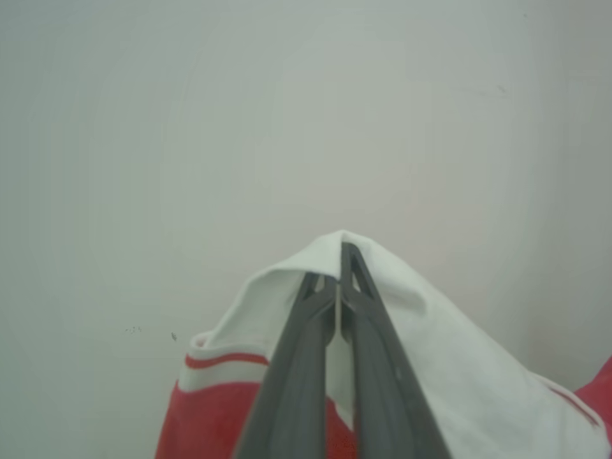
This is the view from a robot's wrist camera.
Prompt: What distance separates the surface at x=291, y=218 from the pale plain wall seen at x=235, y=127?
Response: 10.7 centimetres

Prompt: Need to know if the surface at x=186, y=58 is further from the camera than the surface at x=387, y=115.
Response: nope

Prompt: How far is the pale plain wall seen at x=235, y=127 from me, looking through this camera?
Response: 30.2 centimetres

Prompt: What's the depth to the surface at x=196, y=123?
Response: 28.9 centimetres

